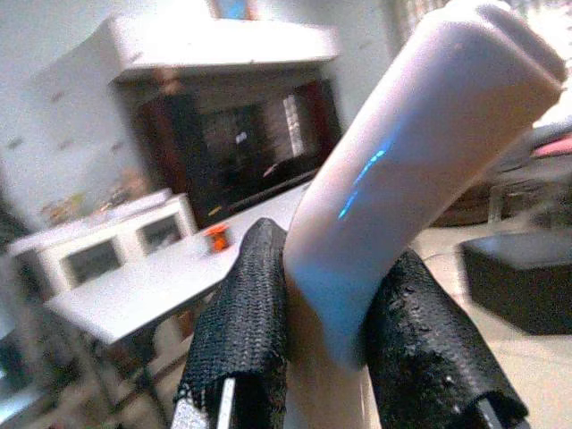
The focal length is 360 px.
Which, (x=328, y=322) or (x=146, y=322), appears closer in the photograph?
(x=328, y=322)

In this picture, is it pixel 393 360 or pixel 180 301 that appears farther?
pixel 180 301

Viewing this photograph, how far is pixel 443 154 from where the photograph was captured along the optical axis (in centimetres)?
5.9

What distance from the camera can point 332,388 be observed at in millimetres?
78

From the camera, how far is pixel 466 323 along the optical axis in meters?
0.059

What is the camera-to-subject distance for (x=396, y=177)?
2.38 inches

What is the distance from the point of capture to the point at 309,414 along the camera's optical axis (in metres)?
0.084

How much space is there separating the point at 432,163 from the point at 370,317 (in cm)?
3.1

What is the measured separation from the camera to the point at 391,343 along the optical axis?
0.200ft

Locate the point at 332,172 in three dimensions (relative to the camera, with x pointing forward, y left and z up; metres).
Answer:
(0.066, -0.008, 0.007)

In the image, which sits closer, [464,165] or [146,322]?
[464,165]

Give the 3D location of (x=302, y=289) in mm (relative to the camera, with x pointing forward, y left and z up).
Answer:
(69, -3, -15)

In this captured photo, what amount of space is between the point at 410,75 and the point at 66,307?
122.6cm

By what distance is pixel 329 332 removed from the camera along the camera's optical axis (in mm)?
71

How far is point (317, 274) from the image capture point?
0.220 feet

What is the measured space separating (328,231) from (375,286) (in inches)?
0.55

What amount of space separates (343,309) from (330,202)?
21 mm

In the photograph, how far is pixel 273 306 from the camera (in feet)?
0.203

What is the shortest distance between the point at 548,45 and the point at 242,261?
6.9 cm

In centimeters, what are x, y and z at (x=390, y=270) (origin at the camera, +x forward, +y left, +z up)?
(6.8, -1.9, -1.1)
